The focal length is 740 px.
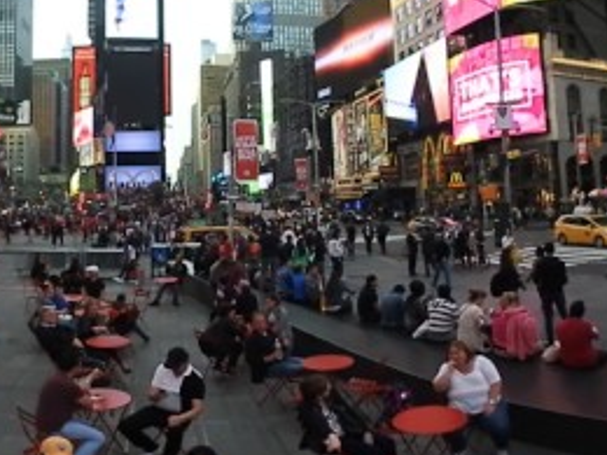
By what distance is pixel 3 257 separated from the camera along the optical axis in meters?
33.3

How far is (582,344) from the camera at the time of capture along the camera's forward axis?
10.0 metres

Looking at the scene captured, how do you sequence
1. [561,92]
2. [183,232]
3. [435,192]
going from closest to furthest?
[183,232], [561,92], [435,192]

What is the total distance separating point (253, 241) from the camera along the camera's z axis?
2791 cm

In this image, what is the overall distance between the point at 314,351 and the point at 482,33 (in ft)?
199

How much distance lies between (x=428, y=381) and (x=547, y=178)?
58394 mm

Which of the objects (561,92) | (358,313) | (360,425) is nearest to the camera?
(360,425)

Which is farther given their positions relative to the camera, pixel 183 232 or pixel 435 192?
pixel 435 192

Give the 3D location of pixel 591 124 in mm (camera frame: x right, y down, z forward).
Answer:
(24159, -8929, 64724)

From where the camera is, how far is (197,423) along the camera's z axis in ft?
31.6

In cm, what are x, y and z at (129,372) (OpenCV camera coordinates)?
(-293, 238, 1235)

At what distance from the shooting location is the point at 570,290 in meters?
21.1

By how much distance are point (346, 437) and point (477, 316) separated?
362 centimetres

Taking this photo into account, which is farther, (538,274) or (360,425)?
(538,274)

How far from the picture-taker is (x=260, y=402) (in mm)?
10612

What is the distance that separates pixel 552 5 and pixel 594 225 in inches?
1908

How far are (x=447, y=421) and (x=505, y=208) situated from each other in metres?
26.1

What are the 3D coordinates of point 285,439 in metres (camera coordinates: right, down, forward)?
(-0.24, 2.47, 9.03)

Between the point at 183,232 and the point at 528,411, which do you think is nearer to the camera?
the point at 528,411

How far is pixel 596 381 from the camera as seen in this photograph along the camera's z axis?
9.61 m

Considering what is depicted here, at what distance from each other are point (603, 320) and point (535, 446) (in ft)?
27.7

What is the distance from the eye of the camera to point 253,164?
28.2 meters

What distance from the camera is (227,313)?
489 inches
